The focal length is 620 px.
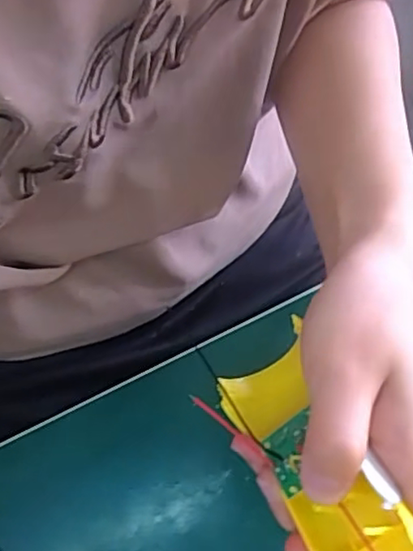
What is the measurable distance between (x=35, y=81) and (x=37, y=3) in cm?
3.3

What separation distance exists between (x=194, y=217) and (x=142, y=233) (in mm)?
33

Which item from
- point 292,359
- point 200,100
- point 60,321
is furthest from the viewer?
point 60,321

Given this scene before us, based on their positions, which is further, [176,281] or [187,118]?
[176,281]

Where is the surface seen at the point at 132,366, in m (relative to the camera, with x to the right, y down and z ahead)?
(-0.055, 0.068, 0.461)

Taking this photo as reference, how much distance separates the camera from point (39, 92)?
0.252 meters

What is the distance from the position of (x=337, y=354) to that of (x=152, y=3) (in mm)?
157

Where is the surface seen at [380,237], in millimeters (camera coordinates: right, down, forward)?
(72, -16, 264)

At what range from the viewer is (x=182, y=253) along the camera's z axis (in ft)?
1.403

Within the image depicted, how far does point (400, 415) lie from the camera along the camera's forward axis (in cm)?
22.3

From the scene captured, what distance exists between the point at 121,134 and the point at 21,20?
0.096 metres

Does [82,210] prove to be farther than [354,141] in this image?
Yes

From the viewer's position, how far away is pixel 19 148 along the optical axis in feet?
0.889

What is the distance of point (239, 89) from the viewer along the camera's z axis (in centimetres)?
33.2

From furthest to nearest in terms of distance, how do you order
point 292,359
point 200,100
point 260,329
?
1. point 260,329
2. point 200,100
3. point 292,359

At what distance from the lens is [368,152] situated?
1.003 feet

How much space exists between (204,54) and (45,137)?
0.086m

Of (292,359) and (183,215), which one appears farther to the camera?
(183,215)

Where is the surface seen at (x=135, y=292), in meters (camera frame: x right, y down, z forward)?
(-0.050, 0.012, 0.428)

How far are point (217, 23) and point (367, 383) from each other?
0.172m

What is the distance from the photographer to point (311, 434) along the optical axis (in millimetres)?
224

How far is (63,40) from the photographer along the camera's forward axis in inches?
9.51

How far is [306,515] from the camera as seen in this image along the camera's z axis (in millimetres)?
242
